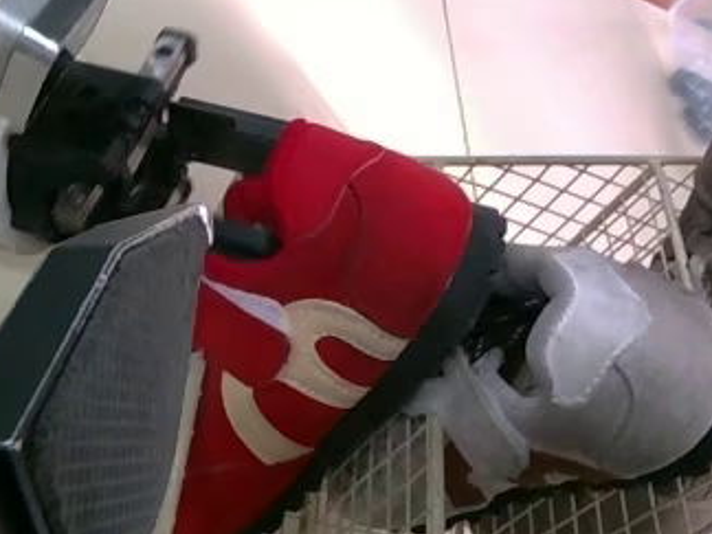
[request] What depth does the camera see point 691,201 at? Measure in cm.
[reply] From the viewpoint of this photo, point 691,201 is 27.1 centimetres away.
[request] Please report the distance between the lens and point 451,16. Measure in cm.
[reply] In camera coordinates, point 451,16 has a depth of 62.4 centimetres.
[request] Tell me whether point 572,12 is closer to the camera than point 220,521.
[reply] no
